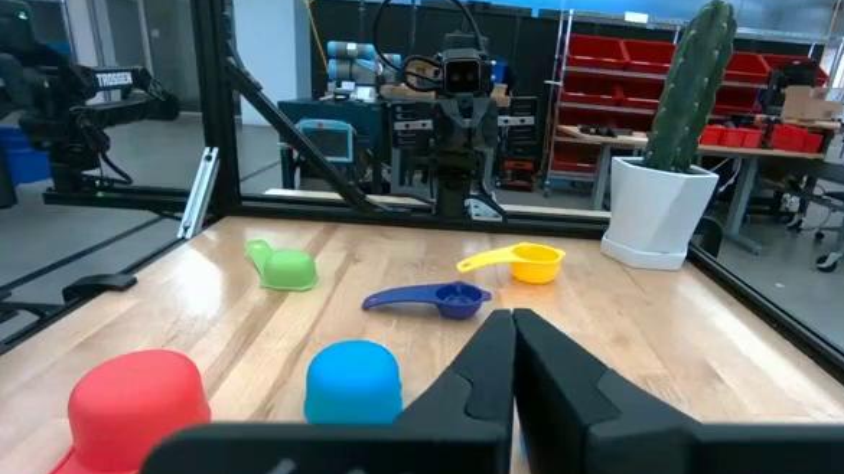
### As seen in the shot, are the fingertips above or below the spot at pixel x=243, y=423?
In the shot, the fingertips are above the spot at pixel x=243, y=423.

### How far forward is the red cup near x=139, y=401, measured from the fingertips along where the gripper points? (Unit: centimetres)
Close to 12.9 centimetres.

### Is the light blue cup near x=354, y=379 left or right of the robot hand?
Left!

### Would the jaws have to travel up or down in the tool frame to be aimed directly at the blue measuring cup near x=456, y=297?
Shift down.

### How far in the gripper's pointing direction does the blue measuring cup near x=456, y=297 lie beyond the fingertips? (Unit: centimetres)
34.3 centimetres in the pointing direction.

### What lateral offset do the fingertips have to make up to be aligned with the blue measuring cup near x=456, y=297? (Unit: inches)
Estimate: 0.7 inches to the left.

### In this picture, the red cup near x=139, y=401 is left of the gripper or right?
The answer is left.

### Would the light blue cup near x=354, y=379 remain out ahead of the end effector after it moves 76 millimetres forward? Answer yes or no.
Yes

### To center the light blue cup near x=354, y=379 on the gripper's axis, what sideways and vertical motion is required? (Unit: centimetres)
Move 8.6 centimetres to the left and 14.1 centimetres down.

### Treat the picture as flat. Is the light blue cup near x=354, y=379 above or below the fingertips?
The light blue cup near x=354, y=379 appears below the fingertips in the picture.

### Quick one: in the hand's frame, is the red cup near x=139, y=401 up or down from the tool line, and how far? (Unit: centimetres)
In the gripper's frame, the vertical correction needed to align with the red cup near x=139, y=401 is 12.7 centimetres down.

